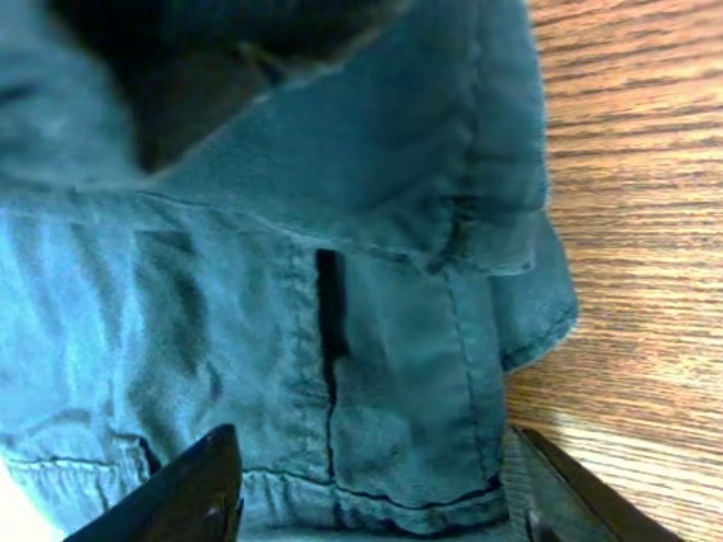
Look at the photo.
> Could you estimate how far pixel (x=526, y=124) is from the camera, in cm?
8.7 cm.
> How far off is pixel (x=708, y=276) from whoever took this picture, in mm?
85 mm.
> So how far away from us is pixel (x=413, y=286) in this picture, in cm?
9.6 cm.
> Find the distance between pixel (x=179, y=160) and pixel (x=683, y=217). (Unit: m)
0.098 m.
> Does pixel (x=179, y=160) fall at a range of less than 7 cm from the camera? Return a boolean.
False
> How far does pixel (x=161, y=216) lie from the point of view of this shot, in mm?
129 mm.
